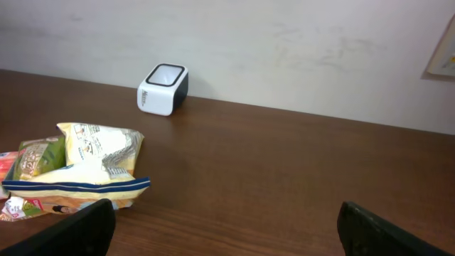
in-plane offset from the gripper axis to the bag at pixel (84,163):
6 inches to the left, then 3 inches down
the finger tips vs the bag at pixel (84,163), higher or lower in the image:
lower
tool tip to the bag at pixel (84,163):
9 inches
